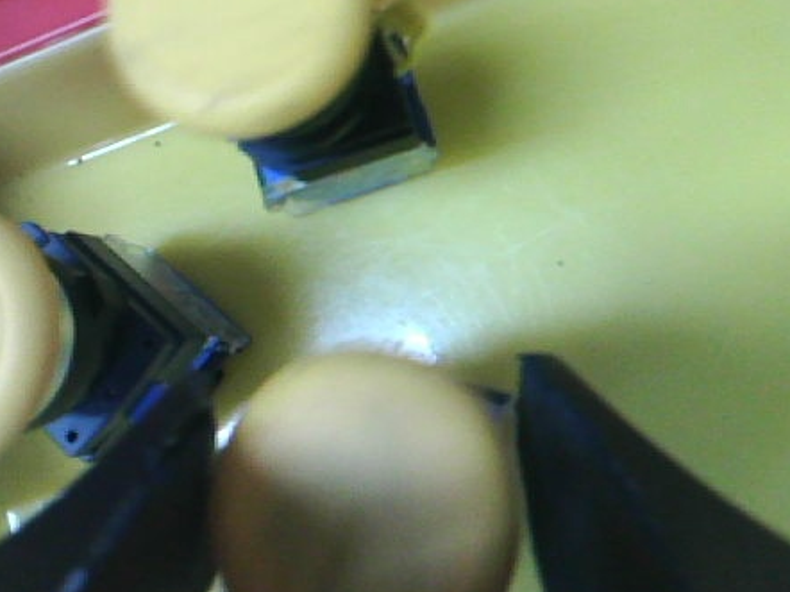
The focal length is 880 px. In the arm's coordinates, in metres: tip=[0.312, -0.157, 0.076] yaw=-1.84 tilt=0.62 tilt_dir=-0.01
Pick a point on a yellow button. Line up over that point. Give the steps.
Yellow button: pixel (365, 496)
Going straight down, the gripper lands at: (381, 434)
Gap right in the image ≈ 0.003 m
Gap up in the image ≈ -0.006 m
Image right, in the arm's axes = (cos(yaw), sin(yaw)) = (cos(-1.84), sin(-1.84)) = (-0.266, -0.964)
Image up, in the arm's axes = (-sin(yaw), cos(yaw)) = (0.964, -0.266)
Move = gap right × image right + gap up × image up = 0.003 × (-0.266, -0.964) + (-0.006) × (0.964, -0.266) = (-0.007, -0.001) m
Target = tip + move = (0.312, -0.157) + (-0.007, -0.001) = (0.305, -0.158) m
Length of the move = √((-0.007)² + (-0.001)²) = 0.007 m
Lined up before moving (within 0.02 m)? 0.007 < 0.02, so yes
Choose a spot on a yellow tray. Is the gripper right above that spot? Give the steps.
Yellow tray: pixel (722, 176)
Going straight down, the gripper lands at: (381, 434)
Gap right in the image ≈ 0.060 m
Gap up in the image ≈ 0.047 m
Image right, in the arm's axes = (cos(yaw), sin(yaw)) = (cos(-1.84), sin(-1.84)) = (-0.266, -0.964)
Image up, in the arm's axes = (-sin(yaw), cos(yaw)) = (0.964, -0.266)
Move = gap right × image right + gap up × image up = 0.060 × (-0.266, -0.964) + 0.047 × (0.964, -0.266) = (0.029, -0.070) m
Target = tip + move = (0.312, -0.157) + (0.029, -0.070) = (0.341, -0.227) m
Length of the move = √(0.029² + (-0.070)²) = 0.076 m
Lined up (within 0.02 m)? 0.076 ≥ 0.02, so no
